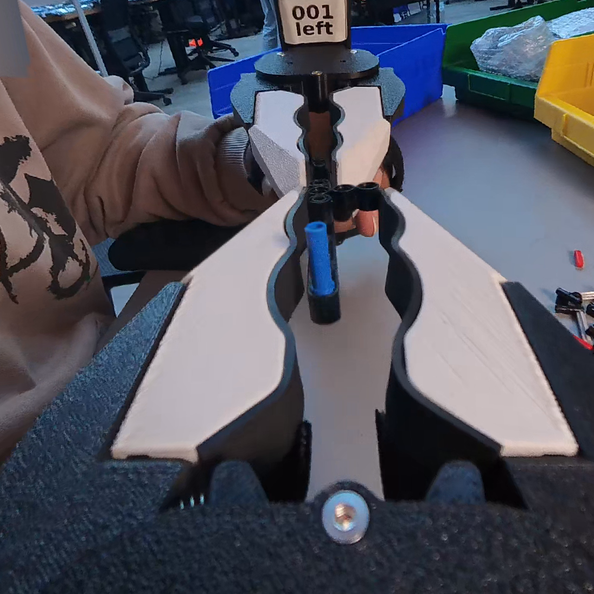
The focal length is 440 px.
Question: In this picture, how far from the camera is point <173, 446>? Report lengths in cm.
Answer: 7 centimeters

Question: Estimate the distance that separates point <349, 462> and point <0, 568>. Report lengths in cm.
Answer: 18 centimeters

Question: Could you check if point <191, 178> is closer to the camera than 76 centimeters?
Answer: yes

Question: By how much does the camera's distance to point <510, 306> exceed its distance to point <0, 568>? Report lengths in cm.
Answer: 2 centimeters

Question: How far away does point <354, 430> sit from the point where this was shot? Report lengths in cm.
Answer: 23 centimeters

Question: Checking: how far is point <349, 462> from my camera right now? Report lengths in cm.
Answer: 22 centimeters

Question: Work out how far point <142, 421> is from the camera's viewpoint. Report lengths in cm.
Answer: 7 centimeters

